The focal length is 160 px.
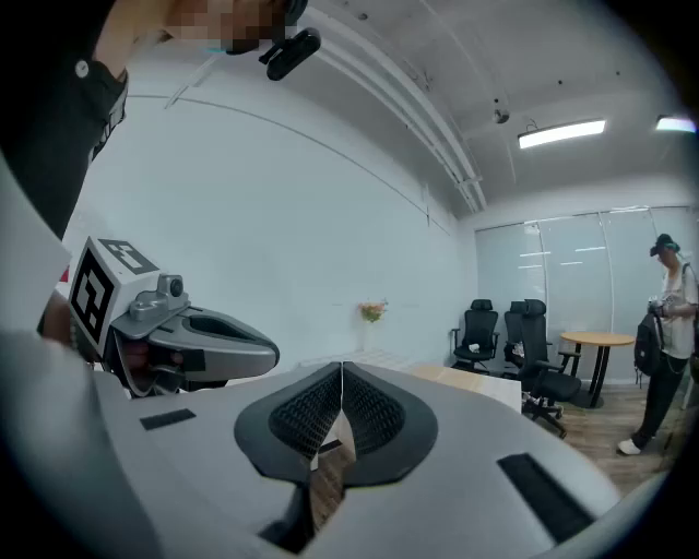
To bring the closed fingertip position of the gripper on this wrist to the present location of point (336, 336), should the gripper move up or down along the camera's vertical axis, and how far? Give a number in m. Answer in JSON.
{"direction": "down", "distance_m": 0.301}

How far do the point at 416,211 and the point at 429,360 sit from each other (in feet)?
5.689

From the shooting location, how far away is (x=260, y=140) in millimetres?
714

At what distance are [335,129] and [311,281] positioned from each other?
3.997 ft

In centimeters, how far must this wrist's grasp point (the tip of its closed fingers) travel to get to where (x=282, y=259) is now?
78.7

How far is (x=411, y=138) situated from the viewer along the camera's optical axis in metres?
1.866

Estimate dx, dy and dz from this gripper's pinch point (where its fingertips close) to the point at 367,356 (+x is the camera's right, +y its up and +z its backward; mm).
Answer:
(122, -422, -847)

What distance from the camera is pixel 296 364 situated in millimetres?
807

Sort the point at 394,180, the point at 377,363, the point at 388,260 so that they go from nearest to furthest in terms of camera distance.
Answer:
the point at 377,363 → the point at 388,260 → the point at 394,180

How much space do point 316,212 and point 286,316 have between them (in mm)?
613

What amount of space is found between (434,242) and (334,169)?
146.5 centimetres

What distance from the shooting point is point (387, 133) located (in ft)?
4.855

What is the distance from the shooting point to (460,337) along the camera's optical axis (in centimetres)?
231.2

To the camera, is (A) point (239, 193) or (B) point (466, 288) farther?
(B) point (466, 288)

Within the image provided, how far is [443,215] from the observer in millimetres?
2205

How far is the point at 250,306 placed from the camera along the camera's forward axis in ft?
2.289

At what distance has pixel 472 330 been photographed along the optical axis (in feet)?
6.938

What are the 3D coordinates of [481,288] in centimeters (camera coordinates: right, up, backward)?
(218.0, -16.1, -229.3)

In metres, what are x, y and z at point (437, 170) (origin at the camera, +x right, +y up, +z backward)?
(1.500, 1.832, -2.302)

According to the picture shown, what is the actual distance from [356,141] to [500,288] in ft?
9.219

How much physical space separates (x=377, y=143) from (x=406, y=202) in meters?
0.668

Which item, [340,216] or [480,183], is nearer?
[340,216]

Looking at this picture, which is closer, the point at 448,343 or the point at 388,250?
the point at 388,250

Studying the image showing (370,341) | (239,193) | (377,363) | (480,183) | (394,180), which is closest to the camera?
(239,193)

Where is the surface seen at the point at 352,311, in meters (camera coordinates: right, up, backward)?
(0.023, -0.213, -1.060)

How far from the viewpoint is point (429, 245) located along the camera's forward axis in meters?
1.792

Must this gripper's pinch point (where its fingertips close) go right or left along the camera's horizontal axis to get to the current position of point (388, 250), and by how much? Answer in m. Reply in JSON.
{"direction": "right", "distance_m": 0.329}
